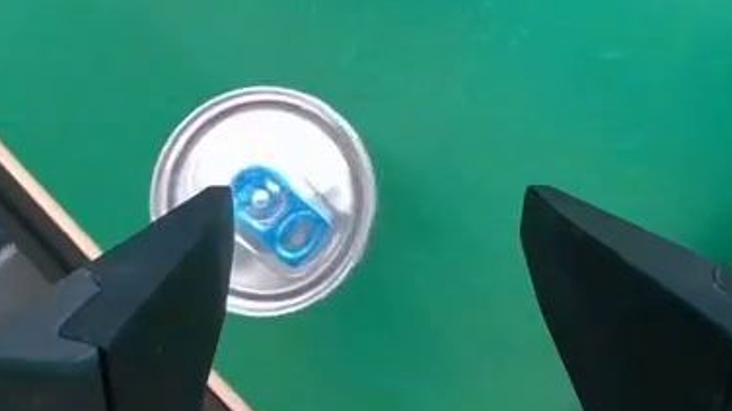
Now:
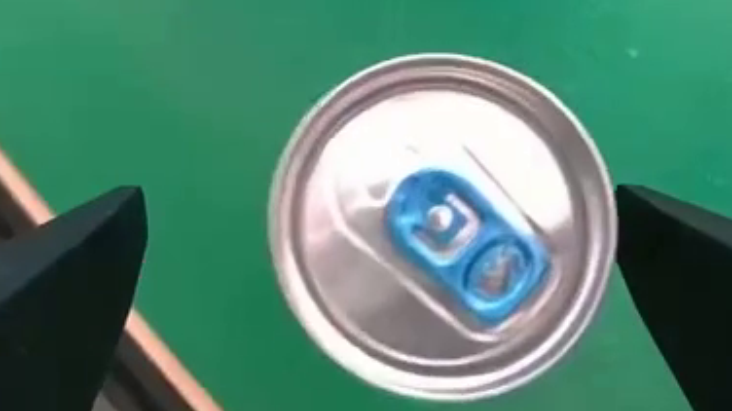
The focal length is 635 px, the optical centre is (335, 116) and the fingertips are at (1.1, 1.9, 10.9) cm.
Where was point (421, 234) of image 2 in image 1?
[248, 208]
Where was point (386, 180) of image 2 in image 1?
[225, 167]
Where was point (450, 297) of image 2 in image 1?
[267, 243]
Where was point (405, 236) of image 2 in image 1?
[236, 205]
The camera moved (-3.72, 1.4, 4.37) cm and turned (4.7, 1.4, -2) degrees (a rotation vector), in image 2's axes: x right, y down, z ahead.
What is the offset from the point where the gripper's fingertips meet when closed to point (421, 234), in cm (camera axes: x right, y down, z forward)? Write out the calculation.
In image 1: (248, 208)
Lens distortion: small
Corrected for the turn = (248, 208) rotated by (-4.7, -1.4, 2) degrees = (227, 259)
Parallax in x = 227 - 421 = -194 px
Pixels from centre = 227 - 335 = -108 px
Depth = (focal length × move right - pixels from centre × move ahead) / parallax = (635 × (-3.72) - (-108) × 4.37) / (-194) = (-2362.2 - (-471.96)) / (-194) = -1890.24 / (-194) = 9.7 cm
Right of the camera = (x - centre x) × depth / focal length = (421 - 335) × 9.7 / 635 = 1.3 cm
Down from the camera = (y - centre y) × depth / focal length = (234 - 116) × 9.7 / 635 = 1.8 cm
From the fingertips = (right, down, depth) - fingertips = (1.3, 1.8, 9.7) - (1.1, 1.9, 10.9) = (0.2, -0.1, -1.2) cm
Between the fingers? yes
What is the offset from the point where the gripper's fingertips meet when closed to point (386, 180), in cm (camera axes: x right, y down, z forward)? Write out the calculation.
In image 1: (225, 167)
Lens distortion: small
Corrected for the turn = (225, 167) rotated by (-4.7, -1.4, 2) degrees = (205, 216)
Parallax in x = 205 - 386 = -181 px
Pixels from centre = 205 - 335 = -130 px
Depth = (focal length × move right - pixels from centre × move ahead) / parallax = (635 × (-3.72) - (-130) × 4.37) / (-181) = (-2362.2 - (-568.1)) / (-181) = -1794.1 / (-181) = 9.9 cm
Right of the camera = (x - centre x) × depth / focal length = (386 - 335) × 9.9 / 635 = 0.8 cm
Down from the camera = (y - centre y) × depth / focal length = (180 - 116) × 9.9 / 635 = 1.0 cm
From the fingertips = (right, down, depth) - fingertips = (0.8, 1.0, 9.9) - (1.1, 1.9, 10.9) = (-0.3, -0.9, -1.0) cm
Between the fingers? maybe
